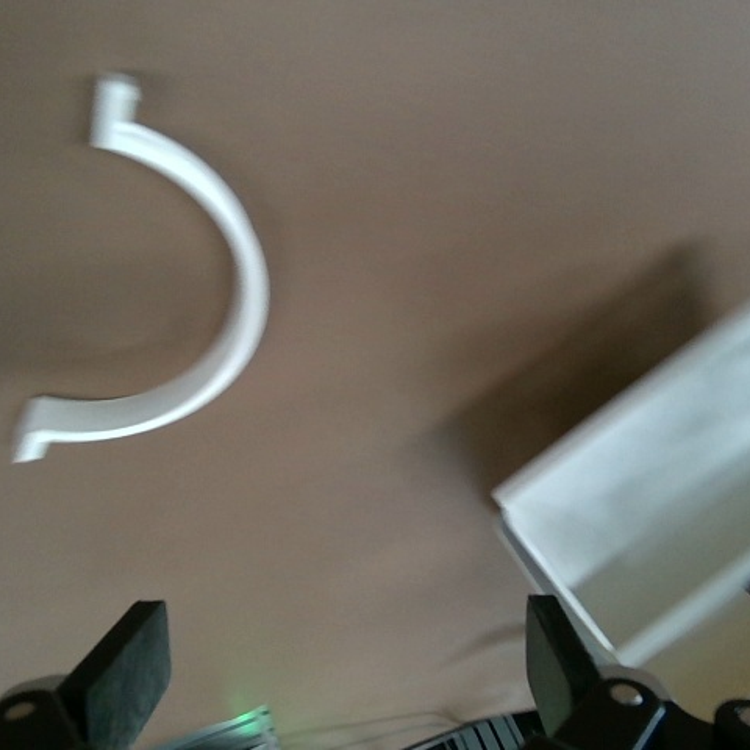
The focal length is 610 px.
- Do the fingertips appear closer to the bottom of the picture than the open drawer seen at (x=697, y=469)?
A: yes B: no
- A
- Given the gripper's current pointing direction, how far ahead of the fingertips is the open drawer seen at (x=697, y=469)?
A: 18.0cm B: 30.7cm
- B
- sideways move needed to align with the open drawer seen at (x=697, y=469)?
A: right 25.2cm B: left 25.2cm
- A
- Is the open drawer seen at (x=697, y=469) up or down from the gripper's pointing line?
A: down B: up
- A
